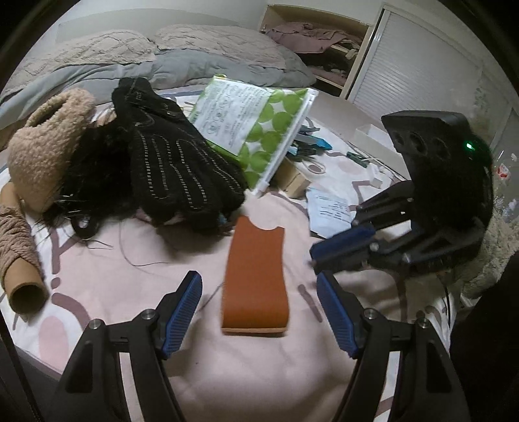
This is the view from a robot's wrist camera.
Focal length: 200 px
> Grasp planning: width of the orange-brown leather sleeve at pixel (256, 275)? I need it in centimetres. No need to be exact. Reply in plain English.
Width-wise, the orange-brown leather sleeve at pixel (256, 275) comes in at 4 centimetres.
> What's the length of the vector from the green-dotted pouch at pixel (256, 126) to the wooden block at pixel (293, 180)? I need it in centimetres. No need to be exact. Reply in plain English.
The direct distance between the green-dotted pouch at pixel (256, 126) and the wooden block at pixel (293, 180) works out to 8 centimetres.
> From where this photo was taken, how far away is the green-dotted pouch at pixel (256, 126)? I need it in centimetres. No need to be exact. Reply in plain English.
Along the camera's viewing axis, the green-dotted pouch at pixel (256, 126) is 20 centimetres out.
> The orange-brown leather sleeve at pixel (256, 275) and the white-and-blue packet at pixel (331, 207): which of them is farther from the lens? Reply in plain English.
Ranking the orange-brown leather sleeve at pixel (256, 275) and the white-and-blue packet at pixel (331, 207) by depth, the farther comes out as the white-and-blue packet.
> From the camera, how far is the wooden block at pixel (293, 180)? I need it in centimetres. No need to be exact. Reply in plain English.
The wooden block at pixel (293, 180) has a depth from the camera of 25 centimetres.
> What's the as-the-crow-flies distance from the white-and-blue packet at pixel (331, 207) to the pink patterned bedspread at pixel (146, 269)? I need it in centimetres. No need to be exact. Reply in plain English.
In the real scene, the white-and-blue packet at pixel (331, 207) and the pink patterned bedspread at pixel (146, 269) are separated by 21 centimetres, point to point.
